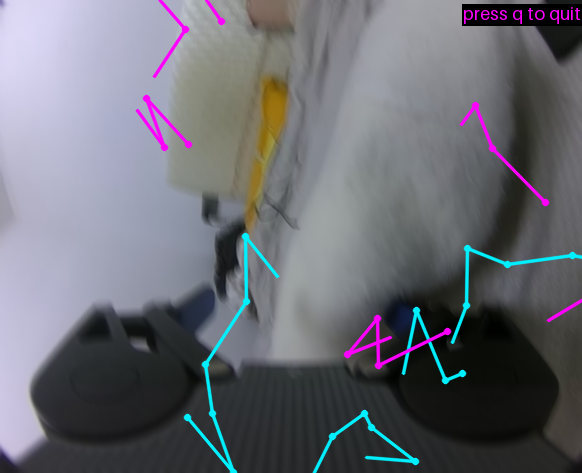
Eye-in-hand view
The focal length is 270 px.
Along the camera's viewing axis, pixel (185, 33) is 83.4 centimeters out.
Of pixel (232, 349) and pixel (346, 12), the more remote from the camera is pixel (232, 349).
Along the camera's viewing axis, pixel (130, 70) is 92.0 centimeters out.
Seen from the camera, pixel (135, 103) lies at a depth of 103.0 centimeters.
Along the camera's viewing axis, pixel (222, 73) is 95.9 centimeters out.
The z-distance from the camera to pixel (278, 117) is 81.3 centimeters.
